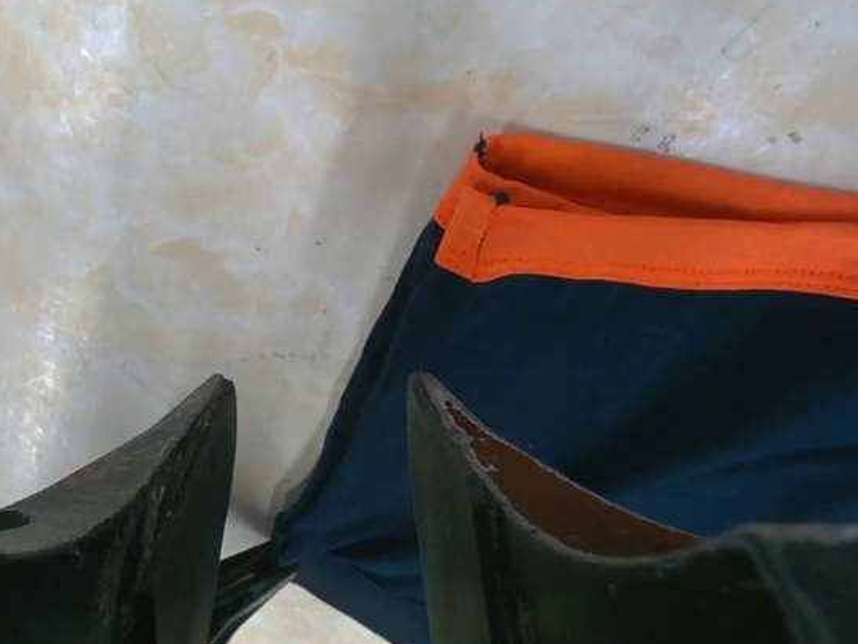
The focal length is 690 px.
[request] From the tips of the fingers, how far is it to the orange waistband at [559, 208]? A rough figure will do. Answer in a sentence.
[reply] Distance from the claw tips to the orange waistband at [559, 208] is estimated at 3 inches.
